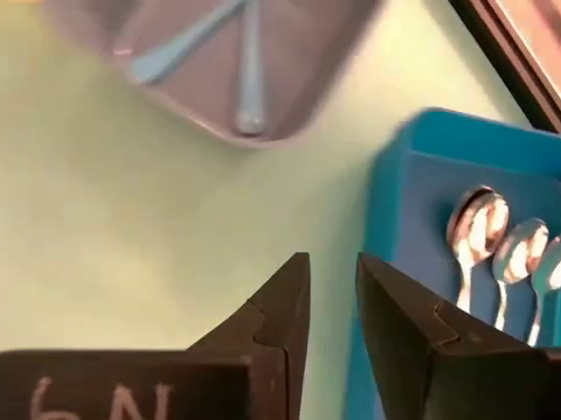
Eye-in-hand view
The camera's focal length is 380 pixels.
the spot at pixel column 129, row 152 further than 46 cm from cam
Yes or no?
no

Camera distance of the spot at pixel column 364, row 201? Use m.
0.269 m

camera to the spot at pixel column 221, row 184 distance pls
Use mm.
257 mm

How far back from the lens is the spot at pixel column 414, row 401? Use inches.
2.7 in

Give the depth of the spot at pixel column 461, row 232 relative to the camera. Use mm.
260 mm

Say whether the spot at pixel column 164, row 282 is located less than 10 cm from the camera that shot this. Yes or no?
no

